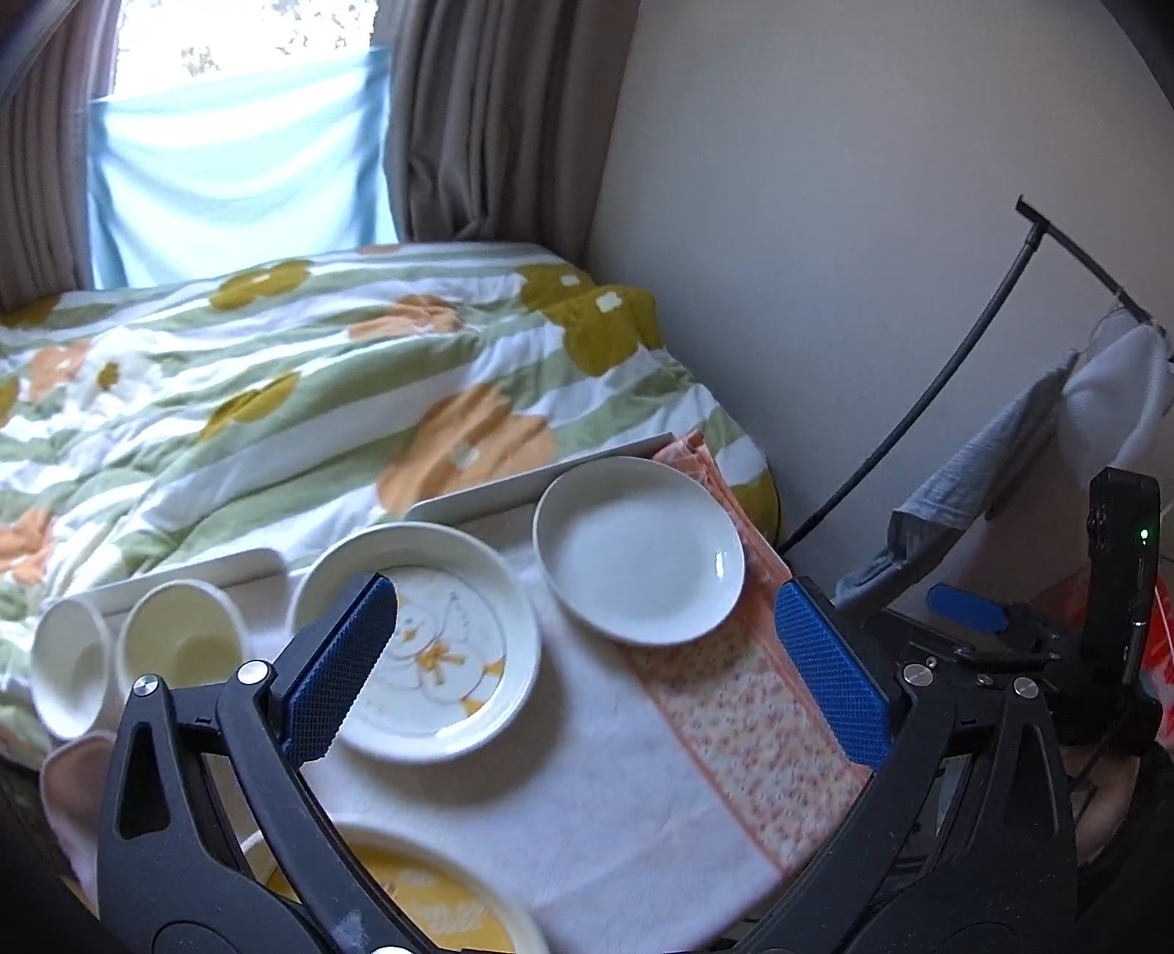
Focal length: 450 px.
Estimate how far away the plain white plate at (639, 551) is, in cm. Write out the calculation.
Real span ≈ 18.4 cm
Edges: (543, 492), (731, 610)
Apparent span = √((731 − 543)² + (610 − 492)²) = 222 px
Depth = focal length × real span ÷ apparent span = 450 × 18.4 ÷ 222 = 37.3 cm
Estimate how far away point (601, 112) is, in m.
1.07
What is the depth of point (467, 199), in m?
1.13
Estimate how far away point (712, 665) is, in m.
0.33
